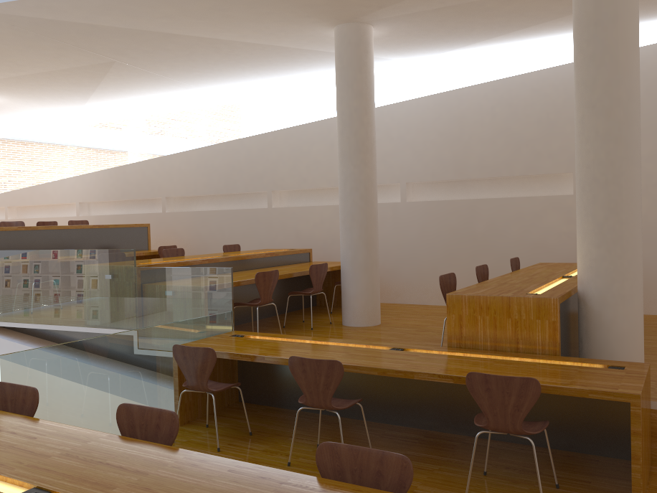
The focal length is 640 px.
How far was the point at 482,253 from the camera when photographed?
26.6 feet

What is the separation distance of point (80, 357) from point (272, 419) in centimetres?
153

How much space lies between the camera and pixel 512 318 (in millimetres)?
4322

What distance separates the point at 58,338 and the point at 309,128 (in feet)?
14.9

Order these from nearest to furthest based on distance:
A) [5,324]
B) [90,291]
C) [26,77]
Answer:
[90,291] < [5,324] < [26,77]

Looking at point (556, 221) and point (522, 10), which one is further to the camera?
point (556, 221)

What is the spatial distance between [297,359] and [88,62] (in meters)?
6.39

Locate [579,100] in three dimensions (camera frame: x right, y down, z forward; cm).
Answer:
(177, -103, 450)

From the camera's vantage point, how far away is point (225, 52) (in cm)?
808

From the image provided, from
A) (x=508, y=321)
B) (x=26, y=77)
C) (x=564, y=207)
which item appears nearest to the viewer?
(x=508, y=321)

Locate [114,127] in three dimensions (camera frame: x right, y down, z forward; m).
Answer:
(-3.89, -2.16, 11.46)

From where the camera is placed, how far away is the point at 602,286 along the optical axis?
174 inches

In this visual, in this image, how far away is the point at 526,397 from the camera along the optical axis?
329 centimetres

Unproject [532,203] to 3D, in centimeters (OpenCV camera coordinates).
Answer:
(248, -52, 777)

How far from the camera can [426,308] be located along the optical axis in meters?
8.13

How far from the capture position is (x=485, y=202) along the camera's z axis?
317 inches

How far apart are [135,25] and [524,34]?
14.5 ft

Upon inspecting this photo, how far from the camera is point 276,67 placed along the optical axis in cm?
870

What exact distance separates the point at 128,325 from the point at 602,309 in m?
4.12

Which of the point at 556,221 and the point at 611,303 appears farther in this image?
the point at 556,221

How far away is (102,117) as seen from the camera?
11605 millimetres

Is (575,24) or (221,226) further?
(221,226)

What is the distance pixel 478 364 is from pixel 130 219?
28.0ft
